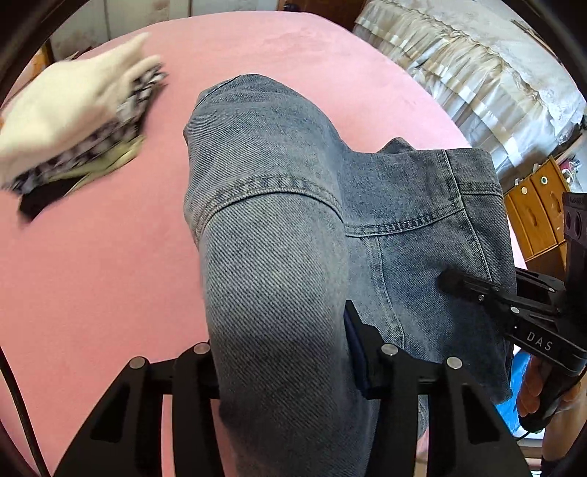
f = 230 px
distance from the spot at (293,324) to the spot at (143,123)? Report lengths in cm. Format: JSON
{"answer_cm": 39.0}

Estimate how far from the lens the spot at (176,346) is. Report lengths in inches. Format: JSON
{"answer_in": 7.0}

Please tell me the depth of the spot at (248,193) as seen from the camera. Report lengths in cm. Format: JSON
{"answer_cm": 9.4}

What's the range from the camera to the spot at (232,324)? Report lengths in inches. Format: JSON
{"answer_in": 2.8}

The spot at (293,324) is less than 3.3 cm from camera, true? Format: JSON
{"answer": false}

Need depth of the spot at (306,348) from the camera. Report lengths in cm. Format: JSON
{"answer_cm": 7.3}

